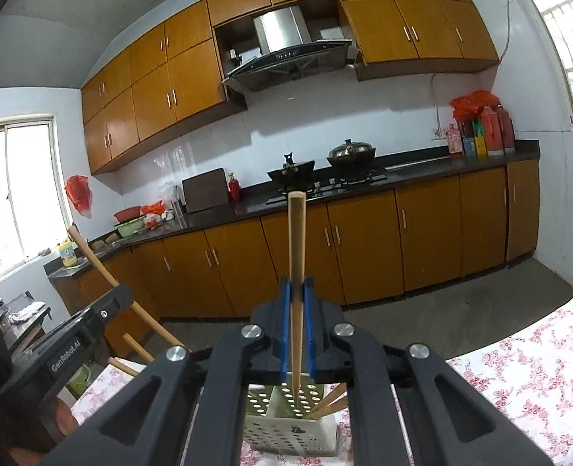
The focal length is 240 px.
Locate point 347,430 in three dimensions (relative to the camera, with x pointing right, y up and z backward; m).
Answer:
(0.084, -0.287, -0.260)

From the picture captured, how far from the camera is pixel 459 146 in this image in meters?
1.408

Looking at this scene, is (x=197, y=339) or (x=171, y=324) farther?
(x=171, y=324)

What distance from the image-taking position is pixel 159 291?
1732 mm

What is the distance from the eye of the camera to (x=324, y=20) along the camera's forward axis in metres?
1.378

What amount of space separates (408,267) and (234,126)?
5.379 feet

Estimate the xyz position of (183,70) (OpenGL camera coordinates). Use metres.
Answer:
(-0.759, 1.147, -1.351)

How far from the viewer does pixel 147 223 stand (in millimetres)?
1982

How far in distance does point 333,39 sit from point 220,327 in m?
2.063

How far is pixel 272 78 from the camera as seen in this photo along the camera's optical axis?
1.471m

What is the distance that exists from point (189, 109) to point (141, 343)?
70.35 inches

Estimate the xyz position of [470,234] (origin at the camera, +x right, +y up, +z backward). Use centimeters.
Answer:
(112.1, -2.1, -117.9)

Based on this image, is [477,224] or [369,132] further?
[369,132]

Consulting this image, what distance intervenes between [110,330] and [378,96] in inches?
102.14

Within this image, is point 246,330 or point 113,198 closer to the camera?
point 246,330

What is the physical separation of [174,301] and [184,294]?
16.1 centimetres

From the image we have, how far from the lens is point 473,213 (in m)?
1.135

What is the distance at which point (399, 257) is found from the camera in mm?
1316

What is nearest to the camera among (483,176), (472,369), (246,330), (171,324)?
(246,330)

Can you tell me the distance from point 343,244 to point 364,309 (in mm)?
480

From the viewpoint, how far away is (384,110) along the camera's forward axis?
155.4 centimetres

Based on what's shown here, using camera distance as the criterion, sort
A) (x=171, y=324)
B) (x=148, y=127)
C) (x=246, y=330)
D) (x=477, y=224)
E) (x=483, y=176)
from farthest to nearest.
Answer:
(x=171, y=324) → (x=148, y=127) → (x=477, y=224) → (x=483, y=176) → (x=246, y=330)

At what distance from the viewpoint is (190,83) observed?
54.21 inches
